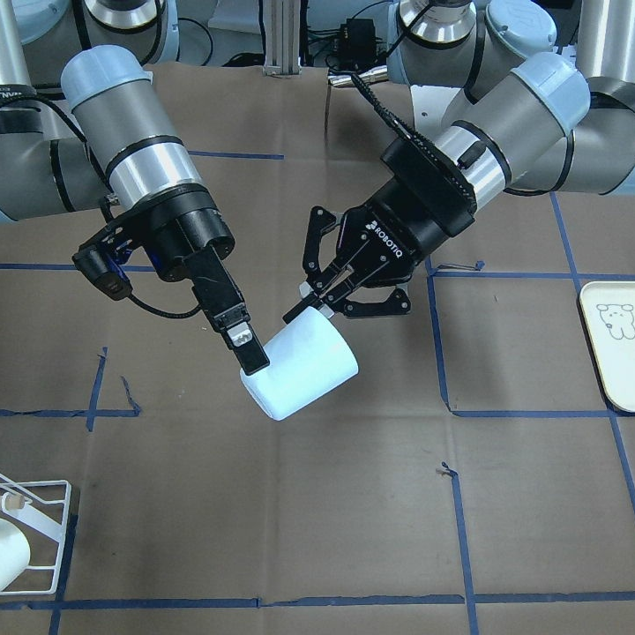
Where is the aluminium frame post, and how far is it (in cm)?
(281, 18), 109.1 cm
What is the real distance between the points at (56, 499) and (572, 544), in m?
0.659
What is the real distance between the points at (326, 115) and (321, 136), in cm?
5.1
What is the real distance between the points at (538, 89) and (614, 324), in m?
0.535
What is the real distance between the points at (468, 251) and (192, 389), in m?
0.493
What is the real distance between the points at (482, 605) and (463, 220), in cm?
50.8
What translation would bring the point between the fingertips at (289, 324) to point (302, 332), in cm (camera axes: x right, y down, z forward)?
1.3, 0.7, -2.8
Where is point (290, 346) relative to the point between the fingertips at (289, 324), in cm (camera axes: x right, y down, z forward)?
0.3, 1.9, -3.3
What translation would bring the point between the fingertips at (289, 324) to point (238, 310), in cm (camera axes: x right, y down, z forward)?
-3.5, -1.0, -8.1
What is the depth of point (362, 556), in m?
0.765
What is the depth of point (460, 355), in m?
0.914
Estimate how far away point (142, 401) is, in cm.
85.6
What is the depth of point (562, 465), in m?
0.835
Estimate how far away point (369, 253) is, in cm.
54.6
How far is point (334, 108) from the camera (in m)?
1.142
